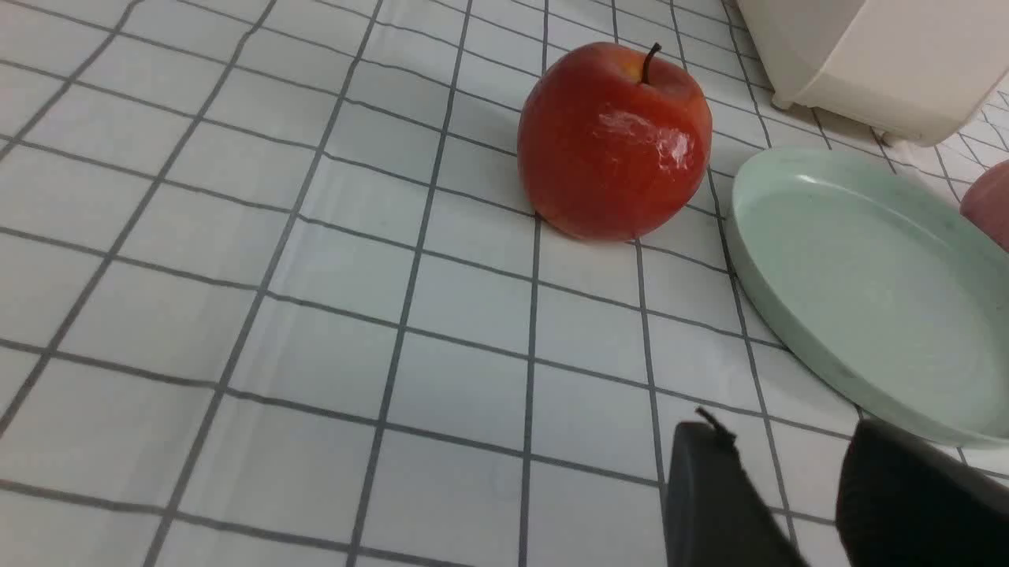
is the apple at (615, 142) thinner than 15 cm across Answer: yes
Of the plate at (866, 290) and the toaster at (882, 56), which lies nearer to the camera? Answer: the plate
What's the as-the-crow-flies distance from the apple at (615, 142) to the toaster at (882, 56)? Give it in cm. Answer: about 24 cm
